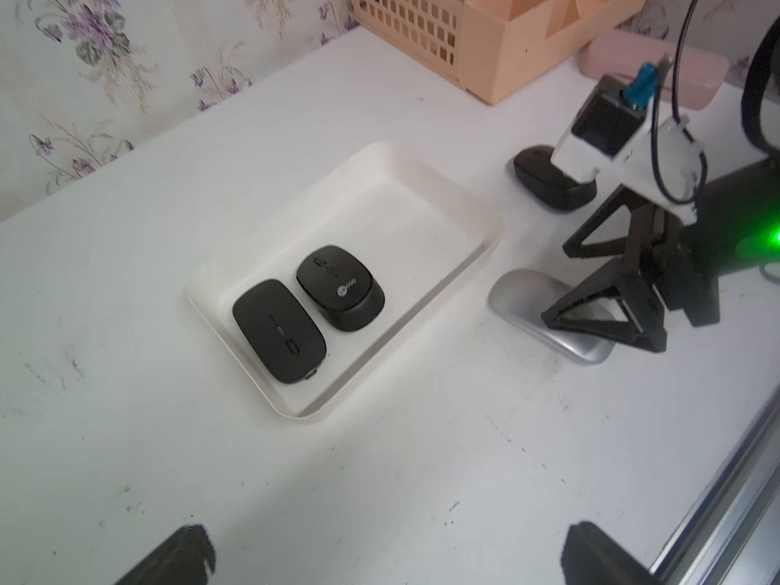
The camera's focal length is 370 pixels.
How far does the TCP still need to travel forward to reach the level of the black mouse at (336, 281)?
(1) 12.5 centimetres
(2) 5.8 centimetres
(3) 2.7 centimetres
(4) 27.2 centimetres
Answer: 4
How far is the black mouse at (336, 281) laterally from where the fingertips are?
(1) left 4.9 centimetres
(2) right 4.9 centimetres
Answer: 1
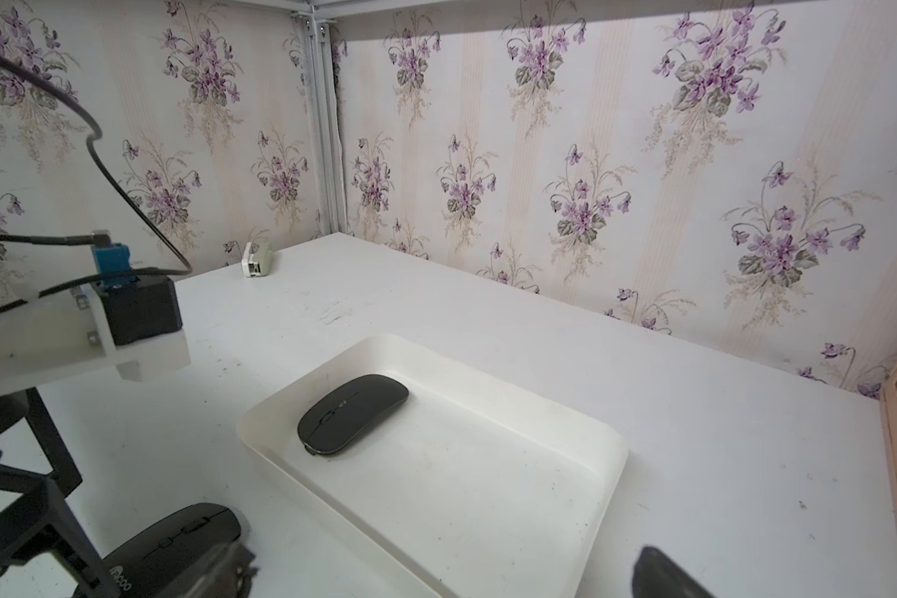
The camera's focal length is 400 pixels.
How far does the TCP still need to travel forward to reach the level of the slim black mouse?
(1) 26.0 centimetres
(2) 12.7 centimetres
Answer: 1
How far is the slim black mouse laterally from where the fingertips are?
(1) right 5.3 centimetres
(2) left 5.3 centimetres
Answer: 2
